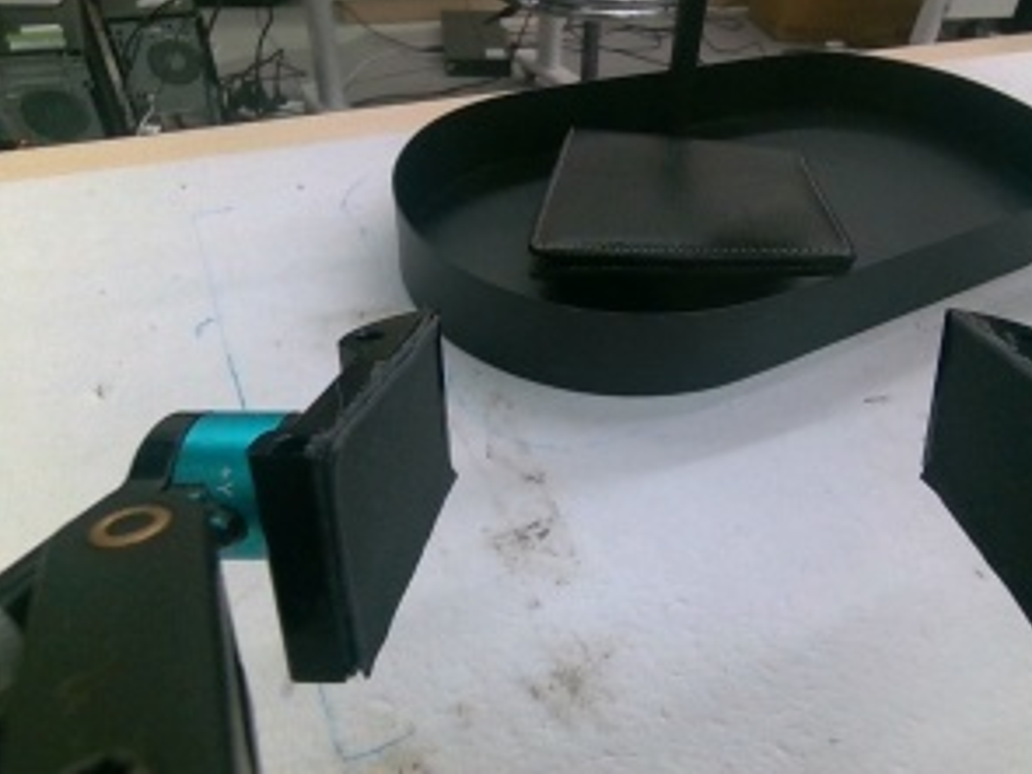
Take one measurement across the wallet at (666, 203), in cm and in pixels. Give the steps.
Physical size ≈ 9.6 cm
Opposite edges: (547, 194), (833, 216)
Size in the image = √((833 − 547)² + (216 − 194)²) = 287 px
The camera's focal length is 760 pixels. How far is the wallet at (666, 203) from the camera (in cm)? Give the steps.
Distance = focal length × physical size ÷ size in the image = 760 × 9.6 ÷ 287 = 25.4 cm
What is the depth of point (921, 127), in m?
0.384
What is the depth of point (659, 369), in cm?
21.6
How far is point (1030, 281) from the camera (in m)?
0.292
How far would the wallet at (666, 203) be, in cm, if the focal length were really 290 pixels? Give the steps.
Distance = focal length × physical size ÷ size in the image = 290 × 9.6 ÷ 287 = 9.7 cm
